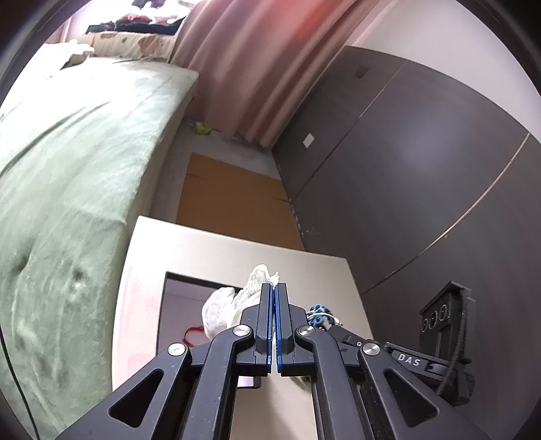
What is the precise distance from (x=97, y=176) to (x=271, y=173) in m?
1.32

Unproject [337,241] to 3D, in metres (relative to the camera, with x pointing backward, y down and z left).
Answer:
(-0.950, 0.032, -0.311)

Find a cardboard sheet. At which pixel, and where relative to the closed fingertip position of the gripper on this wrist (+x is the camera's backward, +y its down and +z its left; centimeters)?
(233, 199), offset (-98.2, -22.8, 21.1)

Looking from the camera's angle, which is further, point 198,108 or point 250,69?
point 198,108

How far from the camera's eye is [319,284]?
0.38 meters

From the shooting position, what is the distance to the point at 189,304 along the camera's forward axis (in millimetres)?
241

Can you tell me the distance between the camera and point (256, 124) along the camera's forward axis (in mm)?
1439

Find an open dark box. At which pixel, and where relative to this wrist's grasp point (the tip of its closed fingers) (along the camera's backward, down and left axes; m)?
(175, 305), offset (-0.100, 0.053, 0.120)

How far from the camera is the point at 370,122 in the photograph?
849 mm

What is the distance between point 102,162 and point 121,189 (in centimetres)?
9.2

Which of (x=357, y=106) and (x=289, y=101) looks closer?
(x=357, y=106)

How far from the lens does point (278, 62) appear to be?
105.3 cm

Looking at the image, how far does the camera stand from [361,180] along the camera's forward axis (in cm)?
87.5

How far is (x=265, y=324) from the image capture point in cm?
8.8

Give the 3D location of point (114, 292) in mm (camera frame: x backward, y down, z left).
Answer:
(-206, 75, 205)

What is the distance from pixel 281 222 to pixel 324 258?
2.519ft

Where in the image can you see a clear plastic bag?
(233,305)

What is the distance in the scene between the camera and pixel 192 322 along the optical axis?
0.752ft

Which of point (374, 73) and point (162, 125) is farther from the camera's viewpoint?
point (374, 73)

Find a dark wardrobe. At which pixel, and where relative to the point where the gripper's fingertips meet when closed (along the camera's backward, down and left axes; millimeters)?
[422, 169], offset (-480, -282, -571)

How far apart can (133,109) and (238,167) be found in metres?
0.92

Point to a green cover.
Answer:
[68, 169]

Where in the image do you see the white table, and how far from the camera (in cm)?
(203, 249), 30.5 cm
